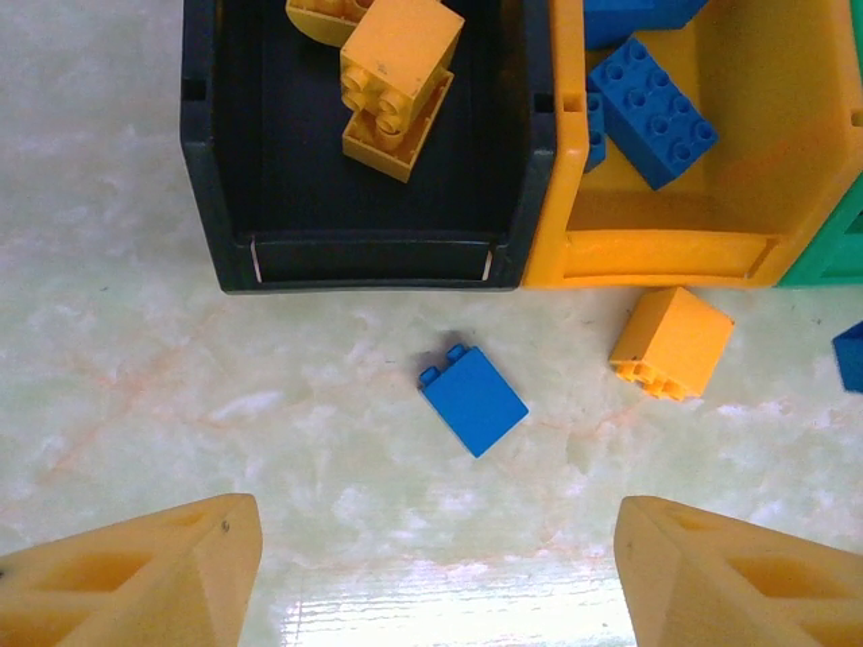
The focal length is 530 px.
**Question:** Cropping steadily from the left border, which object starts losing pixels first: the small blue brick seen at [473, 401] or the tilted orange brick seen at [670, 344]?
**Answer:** the small blue brick

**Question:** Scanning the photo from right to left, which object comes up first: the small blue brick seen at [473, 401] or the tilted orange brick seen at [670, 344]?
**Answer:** the tilted orange brick

